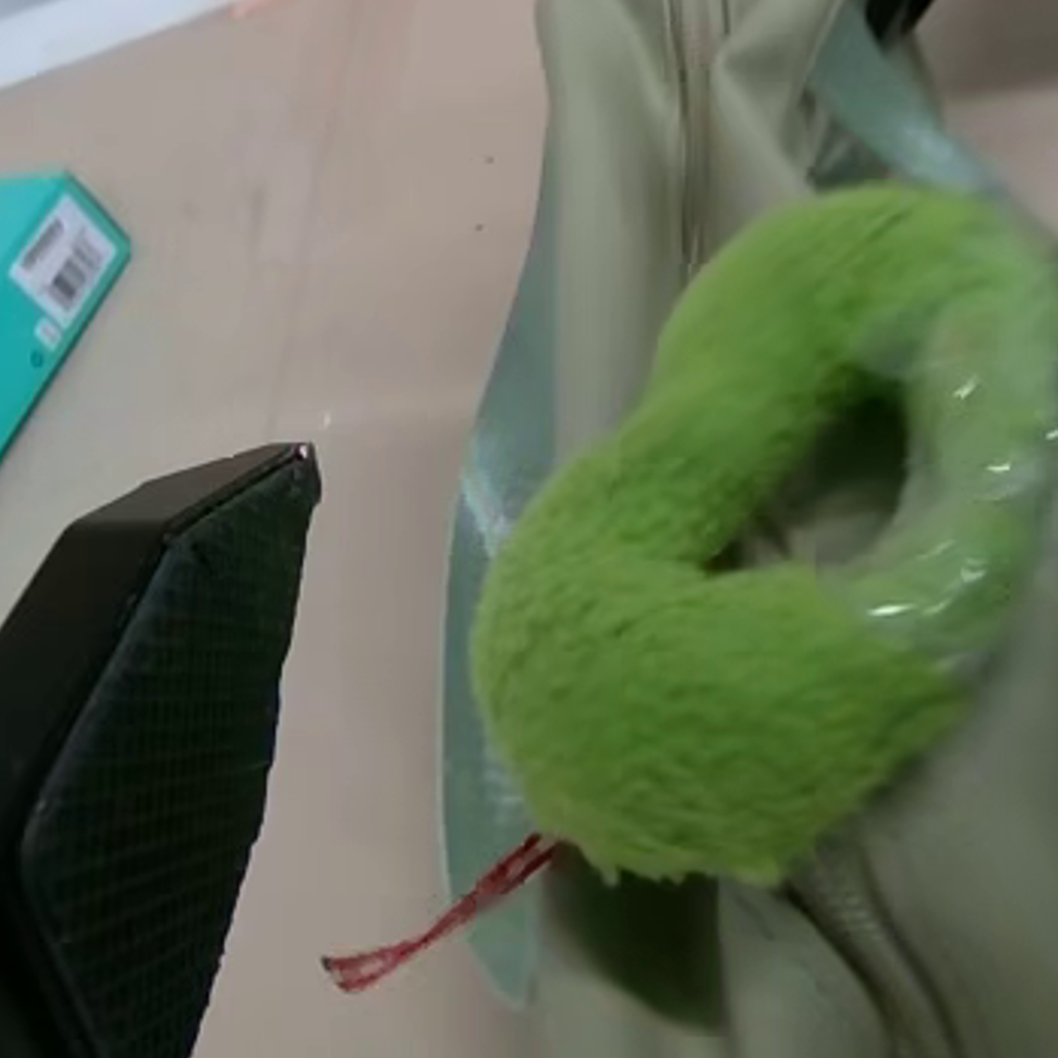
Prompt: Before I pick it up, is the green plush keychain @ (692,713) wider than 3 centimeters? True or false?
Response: true

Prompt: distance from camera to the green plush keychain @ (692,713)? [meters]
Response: I'd say 0.098 meters.

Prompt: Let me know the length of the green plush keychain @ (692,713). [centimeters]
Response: I'd put the green plush keychain @ (692,713) at 7.4 centimeters.

